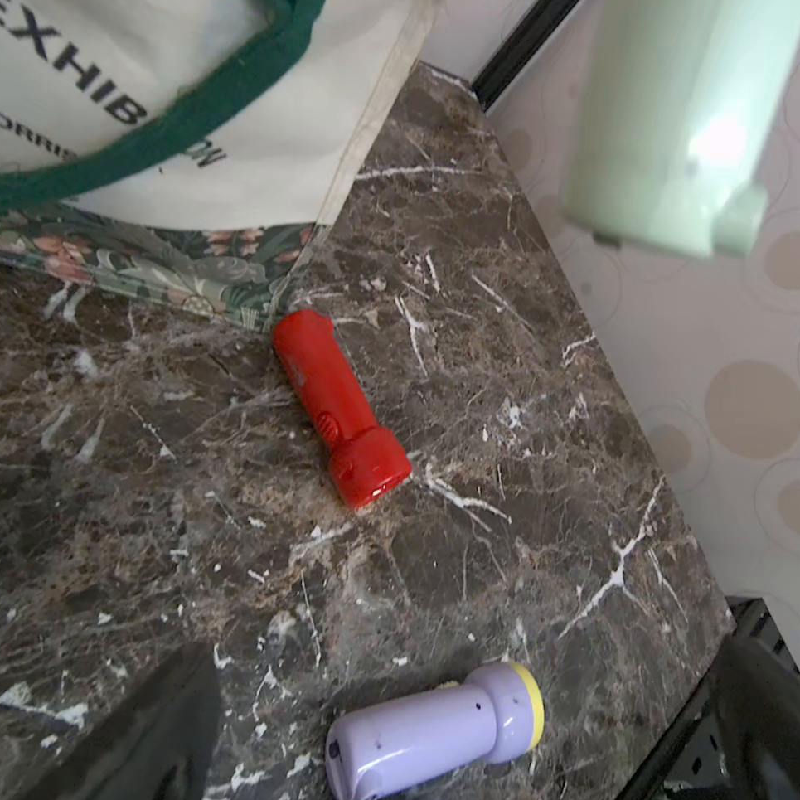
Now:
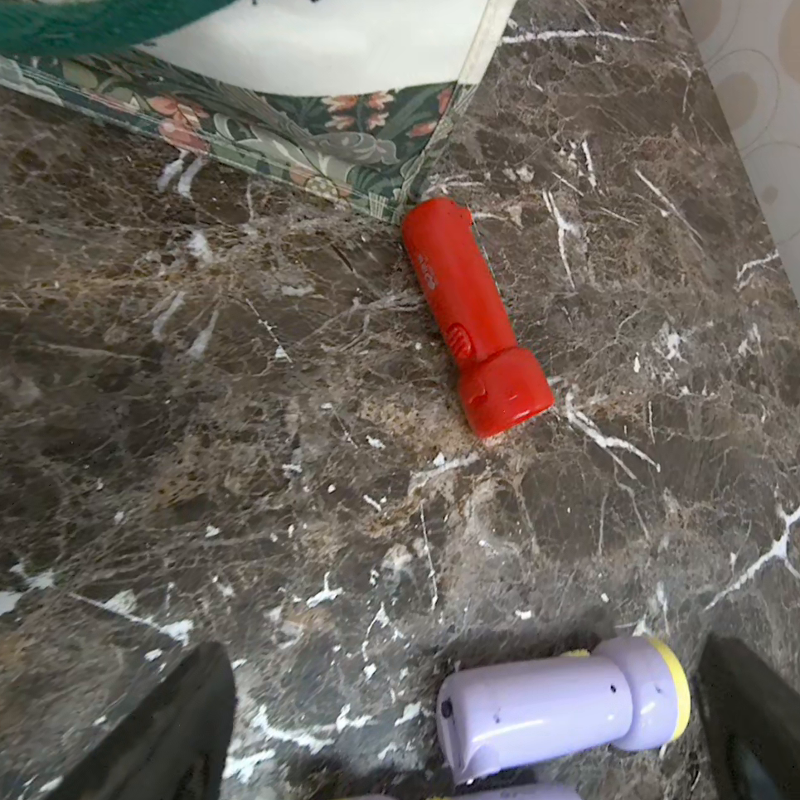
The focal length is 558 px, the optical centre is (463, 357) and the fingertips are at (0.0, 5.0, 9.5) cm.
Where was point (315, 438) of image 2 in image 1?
[200, 524]
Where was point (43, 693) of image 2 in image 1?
out of view
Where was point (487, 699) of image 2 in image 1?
[369, 730]
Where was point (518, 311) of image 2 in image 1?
[379, 398]
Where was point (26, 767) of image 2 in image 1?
out of view
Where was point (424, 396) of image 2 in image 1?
[299, 478]
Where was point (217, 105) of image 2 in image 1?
[107, 240]
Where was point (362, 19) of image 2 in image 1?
[239, 178]
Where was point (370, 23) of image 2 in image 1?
[245, 181]
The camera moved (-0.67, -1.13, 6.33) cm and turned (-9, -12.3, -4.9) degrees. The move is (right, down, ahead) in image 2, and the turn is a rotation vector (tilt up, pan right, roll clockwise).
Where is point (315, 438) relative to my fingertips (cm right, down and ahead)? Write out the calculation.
In image 1: (200, 524)
Lens distortion: small, but non-square pixels can throw off triangulation
Depth by eye ~ 25.8 cm
Right of the camera ~ -6.9 cm
Down from the camera ~ 3.5 cm
From the fingertips = (right, down, depth) - fingertips = (-6.9, 3.5, 25.8) - (0.0, 5.0, 9.5) = (-6.9, -1.5, 16.3) cm
Would closing now pinch that exact spot? no
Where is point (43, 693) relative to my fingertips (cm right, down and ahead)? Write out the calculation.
In image 1: out of view, so can't triangulate
Depth by eye ~ 18.6 cm
Right of the camera ~ -14.1 cm
Down from the camera ~ 10.5 cm
From the fingertips = (right, down, depth) - fingertips = (-14.1, 10.5, 18.6) - (0.0, 5.0, 9.5) = (-14.1, 5.5, 9.1) cm
Would closing now pinch that exact spot? no
